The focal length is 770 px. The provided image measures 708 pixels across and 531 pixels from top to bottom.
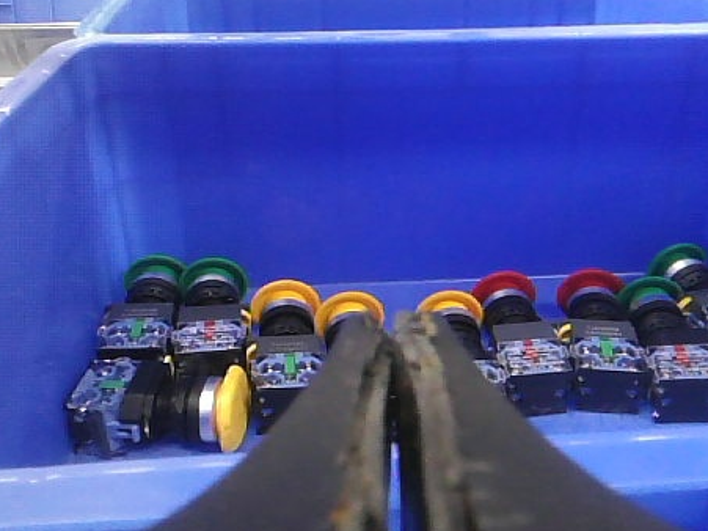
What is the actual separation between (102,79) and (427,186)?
7.46 inches

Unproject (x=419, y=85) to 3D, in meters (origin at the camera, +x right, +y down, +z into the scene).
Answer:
(0.037, -0.100, 0.420)

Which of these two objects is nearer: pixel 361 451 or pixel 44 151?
pixel 361 451

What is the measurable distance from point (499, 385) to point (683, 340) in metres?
0.102

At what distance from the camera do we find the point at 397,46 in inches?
16.07

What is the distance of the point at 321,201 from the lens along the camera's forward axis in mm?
455

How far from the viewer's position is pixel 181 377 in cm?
37.9

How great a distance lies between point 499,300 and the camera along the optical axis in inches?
16.63

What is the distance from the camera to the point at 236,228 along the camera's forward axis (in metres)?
0.461

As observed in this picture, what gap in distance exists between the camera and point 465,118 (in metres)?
0.432

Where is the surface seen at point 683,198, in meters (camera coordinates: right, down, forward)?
(0.204, -0.041, 0.468)

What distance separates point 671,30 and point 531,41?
0.268ft

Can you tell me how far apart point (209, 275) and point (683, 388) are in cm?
25.4

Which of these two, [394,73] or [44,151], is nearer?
[44,151]

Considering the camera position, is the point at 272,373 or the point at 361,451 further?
the point at 272,373

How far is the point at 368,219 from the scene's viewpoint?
1.518 feet

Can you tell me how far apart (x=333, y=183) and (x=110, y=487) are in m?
0.315

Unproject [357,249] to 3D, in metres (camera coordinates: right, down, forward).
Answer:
(0.002, -0.010, 0.473)

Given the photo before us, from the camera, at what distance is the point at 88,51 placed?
1.310 ft

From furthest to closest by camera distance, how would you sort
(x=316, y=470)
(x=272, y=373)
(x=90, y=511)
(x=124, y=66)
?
(x=124, y=66) → (x=272, y=373) → (x=90, y=511) → (x=316, y=470)

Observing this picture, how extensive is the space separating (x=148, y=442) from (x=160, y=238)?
5.21 inches

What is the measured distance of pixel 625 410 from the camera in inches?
15.40

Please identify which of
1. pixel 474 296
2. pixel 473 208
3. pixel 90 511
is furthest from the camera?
pixel 473 208
